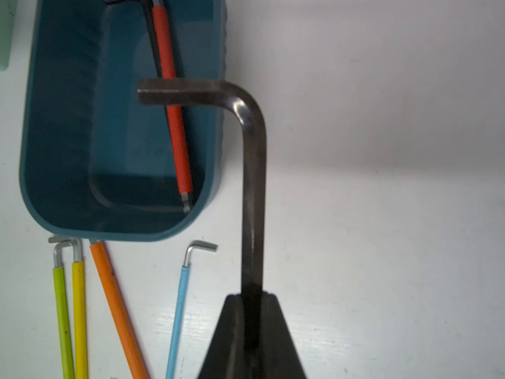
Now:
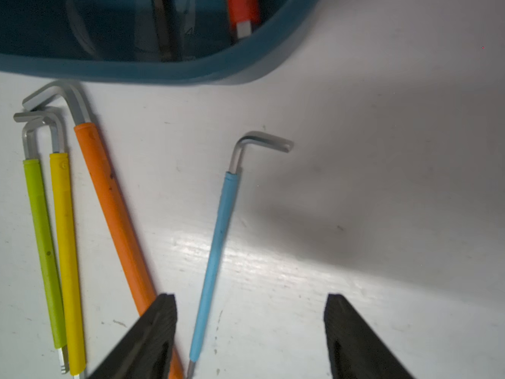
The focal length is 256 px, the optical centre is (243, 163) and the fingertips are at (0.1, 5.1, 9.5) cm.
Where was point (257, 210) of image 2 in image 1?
[202, 288]
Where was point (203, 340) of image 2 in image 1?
out of view
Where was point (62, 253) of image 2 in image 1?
[76, 331]
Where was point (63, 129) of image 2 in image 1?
[81, 246]
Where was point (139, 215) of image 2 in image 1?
[129, 298]
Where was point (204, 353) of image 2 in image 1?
out of view
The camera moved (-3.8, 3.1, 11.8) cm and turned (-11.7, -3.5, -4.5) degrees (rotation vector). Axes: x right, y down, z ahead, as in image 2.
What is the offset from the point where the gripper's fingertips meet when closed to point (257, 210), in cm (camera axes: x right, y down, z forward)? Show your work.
Same point in image 1: (202, 288)
Lens distortion: small
With the camera's turn undone = (202, 288) rotated by (11.7, 3.5, 4.5) degrees = (213, 225)
Shift in x = 213 − 257 = -44 px
Pixels from centre = 213 − 243 = -30 px
Depth = (focal length × move right − pixels from centre × move ahead) ÷ shift = (256 × (-3.8) − (-30) × 11.8) ÷ (-44) = (-972.8 − (-354)) ÷ (-44) = -618.8 ÷ (-44) = 14.1 cm
Right of the camera ≈ 0.8 cm
Down from the camera ≈ 2.4 cm
Offset = (right, down, depth) − fingertips = (0.8, 2.4, 14.1) − (0.1, 5.1, 9.5) = (0.7, -2.7, 4.6) cm
Would the fingertips close on that exact spot? no
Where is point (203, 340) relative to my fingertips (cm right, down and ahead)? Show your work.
Same point in image 1: out of view, so can't triangulate
Depth ≈ 15.7 cm
Right of the camera ≈ -2.4 cm
Down from the camera ≈ 10.1 cm
Offset = (right, down, depth) − fingertips = (-2.4, 10.1, 15.7) − (0.1, 5.1, 9.5) = (-2.5, 5.0, 6.2) cm
Would the fingertips close on that exact spot? no
